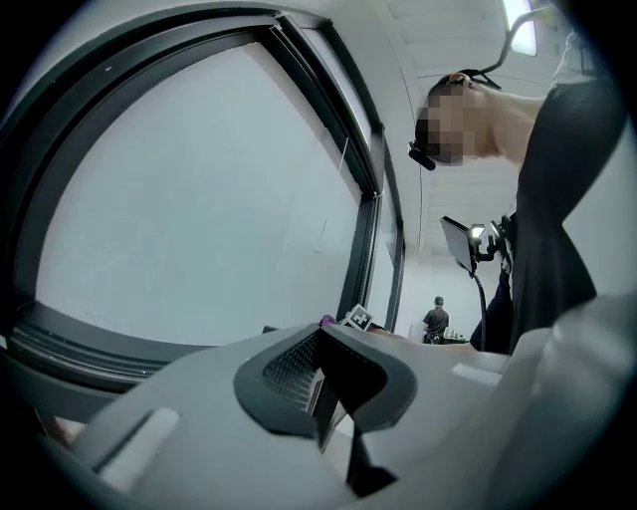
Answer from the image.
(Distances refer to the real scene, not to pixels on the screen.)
The segment joining pixel (400, 258) and pixel (203, 204) has a length of 281.3 cm.
In the depth comparison of pixel (427, 215) and pixel (203, 204), the closer one is pixel (203, 204).
Looking through the camera, pixel (400, 258) is about 248.4 cm away.
As far as I can tell, pixel (251, 220) is 28.2 cm from the camera.
From the viewpoint, pixel (362, 225) is farther than pixel (318, 162) by approximately 26.5 cm.
